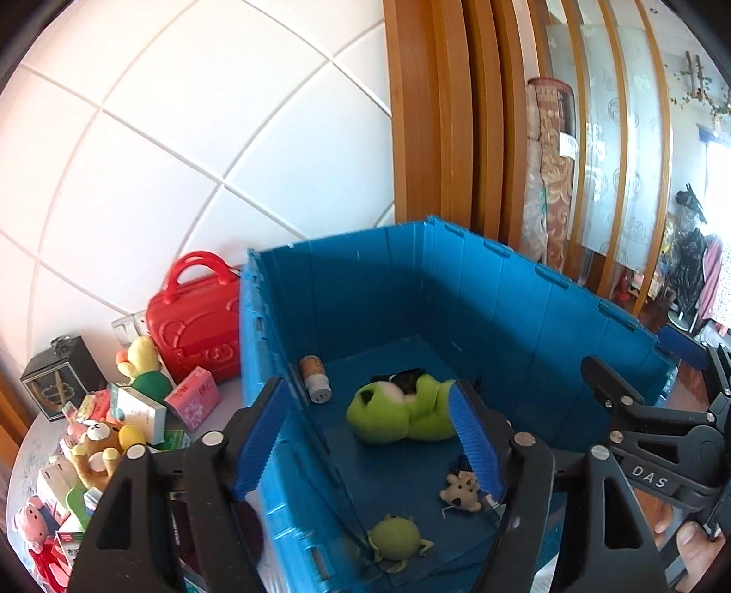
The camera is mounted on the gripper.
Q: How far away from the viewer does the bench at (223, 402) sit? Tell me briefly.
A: The depth is 54.5cm.
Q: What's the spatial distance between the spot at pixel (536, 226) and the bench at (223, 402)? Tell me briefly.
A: Best guess: 109.3cm.
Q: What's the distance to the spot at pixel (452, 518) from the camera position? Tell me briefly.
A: Looks like 31.6cm.
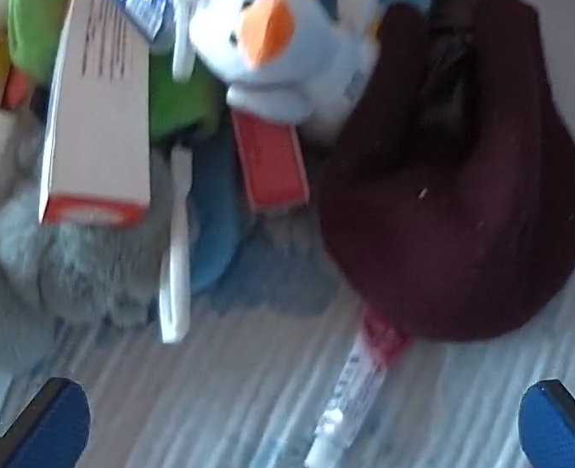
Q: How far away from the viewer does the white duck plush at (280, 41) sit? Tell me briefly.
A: The depth is 17.8cm.
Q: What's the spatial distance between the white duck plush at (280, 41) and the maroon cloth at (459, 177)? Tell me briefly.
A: Best guess: 10.0cm.
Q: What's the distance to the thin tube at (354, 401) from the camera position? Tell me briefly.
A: Looks like 21.2cm.
